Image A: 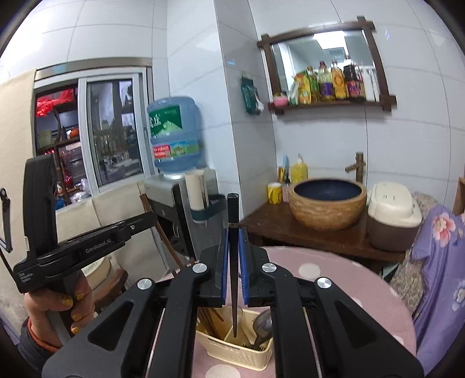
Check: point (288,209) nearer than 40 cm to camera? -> no
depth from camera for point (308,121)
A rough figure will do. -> 93 cm.
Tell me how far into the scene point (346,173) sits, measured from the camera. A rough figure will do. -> It's about 87 cm away.
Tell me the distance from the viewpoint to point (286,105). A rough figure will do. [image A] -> I'd estimate 90 cm.
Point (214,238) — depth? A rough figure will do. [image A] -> Somewhere near 101 cm.
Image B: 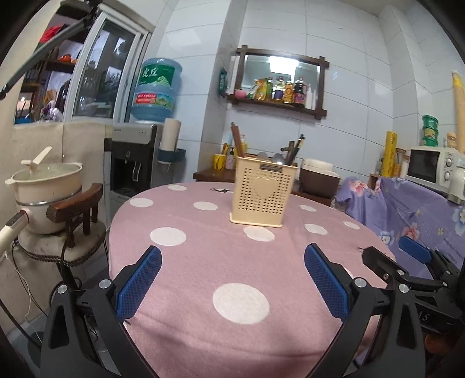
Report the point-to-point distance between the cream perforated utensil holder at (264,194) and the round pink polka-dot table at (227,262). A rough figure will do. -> About 19 cm apart.
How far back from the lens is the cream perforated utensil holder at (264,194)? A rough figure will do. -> It's about 40 cm away.
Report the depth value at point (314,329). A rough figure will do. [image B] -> About 15 cm from the camera.
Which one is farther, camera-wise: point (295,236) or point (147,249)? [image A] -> Point (147,249), by depth.
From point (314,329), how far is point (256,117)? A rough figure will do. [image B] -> ~137 cm
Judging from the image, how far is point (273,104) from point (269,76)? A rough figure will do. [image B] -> That's roughly 28 cm.
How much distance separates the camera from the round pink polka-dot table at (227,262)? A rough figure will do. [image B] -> The round pink polka-dot table at (227,262) sits about 27 cm away.
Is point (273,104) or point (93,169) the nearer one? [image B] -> Point (93,169) is closest.
